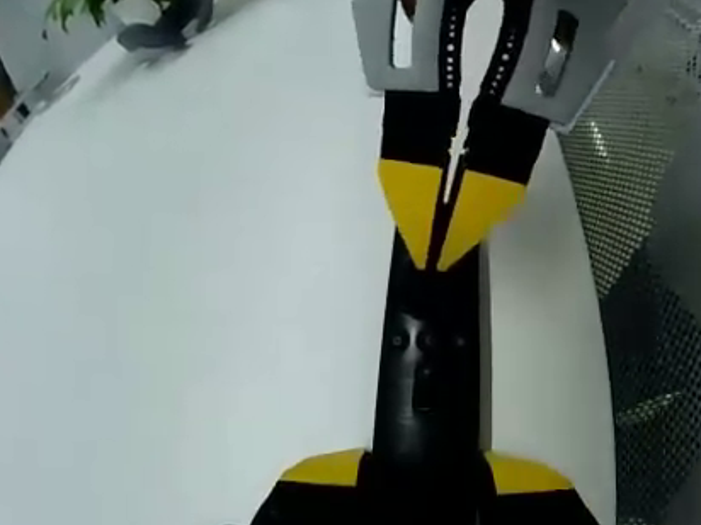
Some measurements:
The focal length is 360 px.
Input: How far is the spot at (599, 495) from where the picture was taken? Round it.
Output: 10 cm
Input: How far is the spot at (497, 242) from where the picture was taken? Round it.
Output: 17 cm
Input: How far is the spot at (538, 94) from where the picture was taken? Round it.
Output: 9 cm
